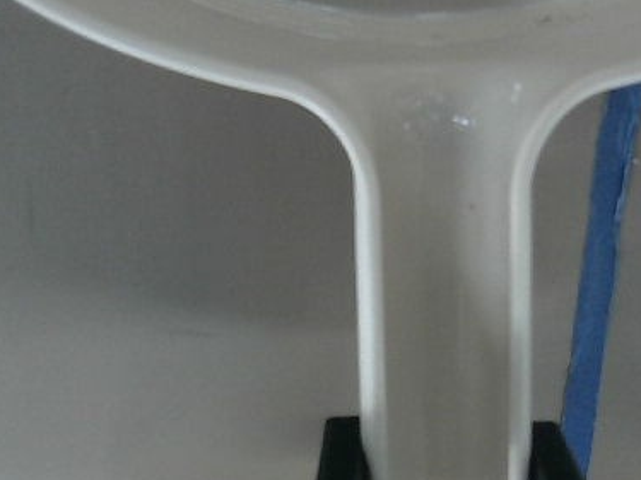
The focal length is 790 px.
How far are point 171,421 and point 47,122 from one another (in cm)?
8.5

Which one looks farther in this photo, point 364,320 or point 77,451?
point 77,451

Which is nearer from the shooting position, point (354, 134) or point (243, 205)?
point (354, 134)

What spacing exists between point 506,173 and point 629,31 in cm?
3.9

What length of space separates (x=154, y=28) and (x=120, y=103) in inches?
2.13

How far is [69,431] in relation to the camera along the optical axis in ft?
0.731

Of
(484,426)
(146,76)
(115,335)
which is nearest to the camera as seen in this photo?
(484,426)

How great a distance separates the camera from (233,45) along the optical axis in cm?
15.1

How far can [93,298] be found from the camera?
8.43 inches

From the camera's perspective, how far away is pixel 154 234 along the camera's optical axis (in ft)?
0.685

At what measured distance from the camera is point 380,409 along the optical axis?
14.2 cm

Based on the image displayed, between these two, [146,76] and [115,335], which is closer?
[146,76]

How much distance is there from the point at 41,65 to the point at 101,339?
0.071 meters

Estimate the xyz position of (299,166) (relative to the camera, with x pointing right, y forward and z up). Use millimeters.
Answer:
(-5, 200, 18)

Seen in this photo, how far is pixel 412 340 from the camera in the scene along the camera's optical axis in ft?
0.471

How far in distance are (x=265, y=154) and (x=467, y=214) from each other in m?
0.071

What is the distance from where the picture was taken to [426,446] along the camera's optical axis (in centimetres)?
14.4

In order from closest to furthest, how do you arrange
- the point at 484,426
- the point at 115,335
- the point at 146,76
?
the point at 484,426, the point at 146,76, the point at 115,335

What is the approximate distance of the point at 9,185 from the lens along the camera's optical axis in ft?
0.675

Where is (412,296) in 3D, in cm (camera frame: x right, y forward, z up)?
(1.7, 14.4, -1.0)

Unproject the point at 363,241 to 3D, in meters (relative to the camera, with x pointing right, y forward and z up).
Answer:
(0.008, 0.144, 0.000)

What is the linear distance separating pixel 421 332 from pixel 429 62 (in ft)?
0.163

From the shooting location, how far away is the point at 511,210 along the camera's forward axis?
0.139 m
